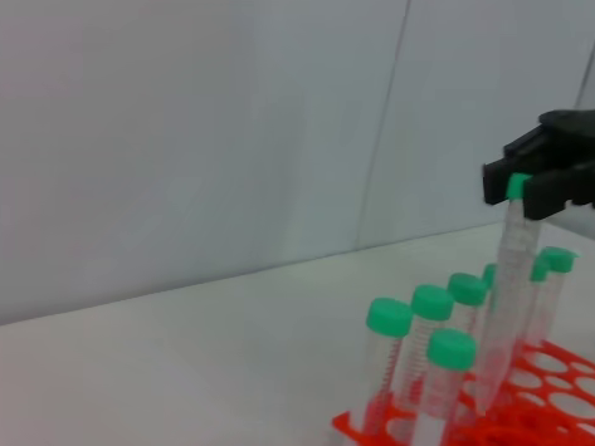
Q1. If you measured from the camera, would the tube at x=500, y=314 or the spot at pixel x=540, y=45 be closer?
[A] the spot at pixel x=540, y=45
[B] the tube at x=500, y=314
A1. [B]

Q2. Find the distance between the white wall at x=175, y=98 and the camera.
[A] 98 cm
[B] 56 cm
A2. [B]

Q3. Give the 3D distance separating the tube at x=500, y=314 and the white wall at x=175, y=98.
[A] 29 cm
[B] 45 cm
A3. [A]

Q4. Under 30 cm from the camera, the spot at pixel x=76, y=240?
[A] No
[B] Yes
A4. [A]

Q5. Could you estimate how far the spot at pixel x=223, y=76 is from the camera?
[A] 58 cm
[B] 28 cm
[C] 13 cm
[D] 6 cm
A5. [A]

